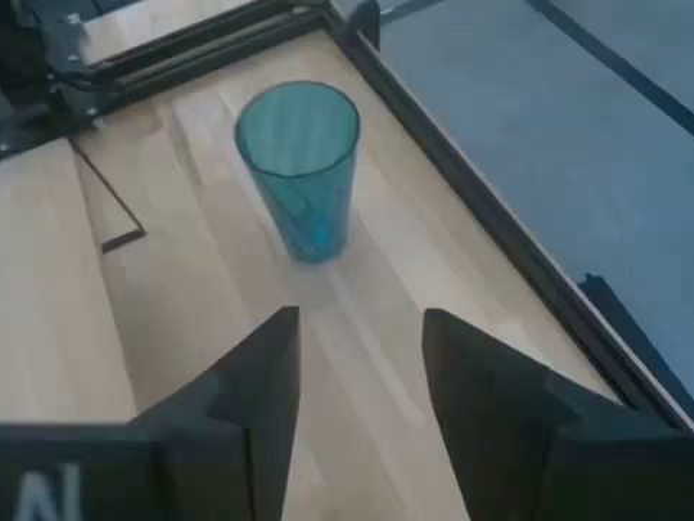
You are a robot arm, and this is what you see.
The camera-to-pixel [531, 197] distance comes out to 1.53 meters.
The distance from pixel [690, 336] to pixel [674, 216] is 0.39 meters.
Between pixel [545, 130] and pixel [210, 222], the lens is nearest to pixel [210, 222].
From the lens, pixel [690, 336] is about 1.31 meters away.
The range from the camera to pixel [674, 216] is 1.50 meters.
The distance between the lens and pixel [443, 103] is 1.73 meters.
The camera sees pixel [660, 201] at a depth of 1.52 meters.
